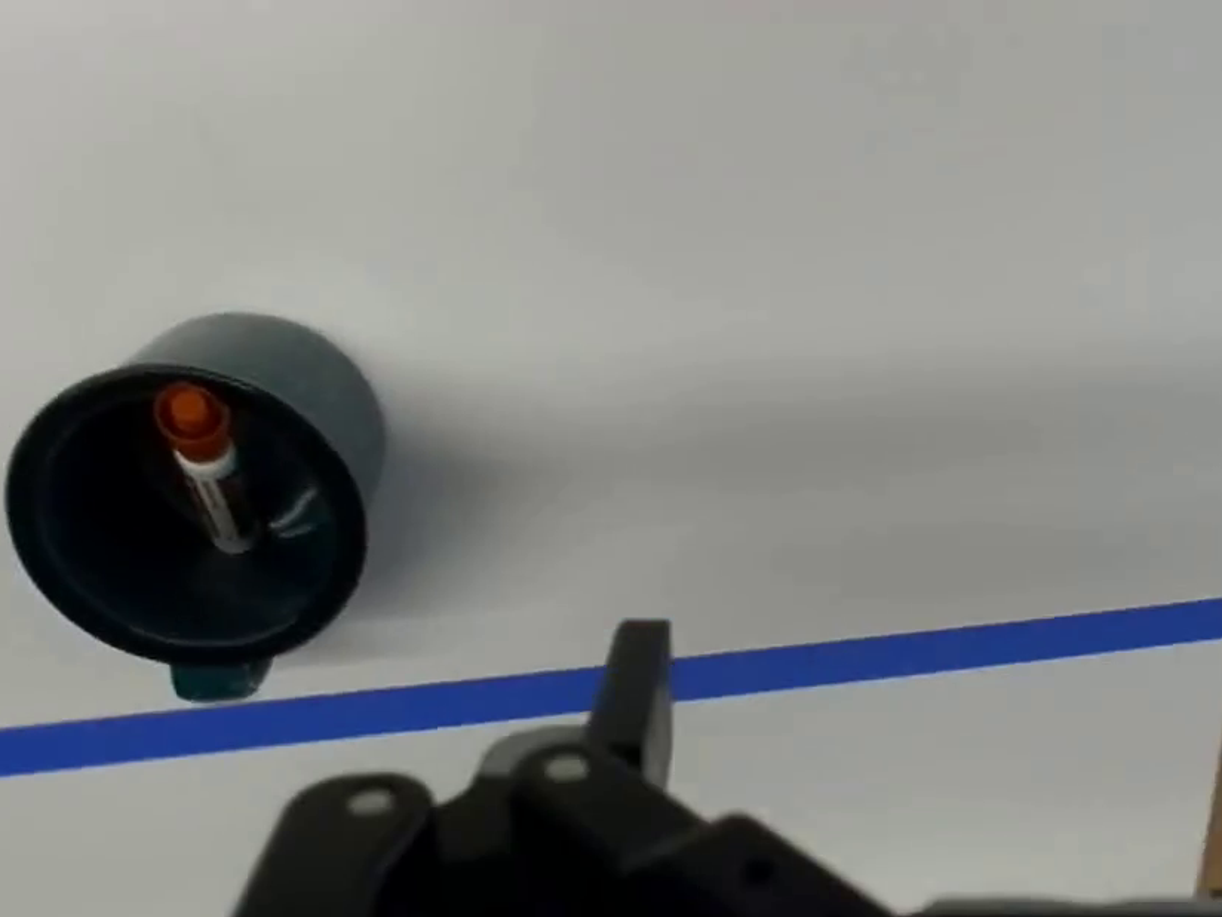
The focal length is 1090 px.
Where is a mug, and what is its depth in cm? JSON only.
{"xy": [309, 380], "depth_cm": 36.6}
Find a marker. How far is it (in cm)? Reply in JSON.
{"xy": [214, 475], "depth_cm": 34.5}
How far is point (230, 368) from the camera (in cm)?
33.4
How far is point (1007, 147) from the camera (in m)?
0.43
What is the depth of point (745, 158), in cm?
41.3
